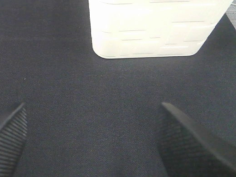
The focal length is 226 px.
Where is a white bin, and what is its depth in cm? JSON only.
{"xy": [154, 9], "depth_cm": 32.0}
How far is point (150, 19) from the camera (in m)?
0.336
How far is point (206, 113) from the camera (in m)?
0.358
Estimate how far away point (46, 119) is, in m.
0.353
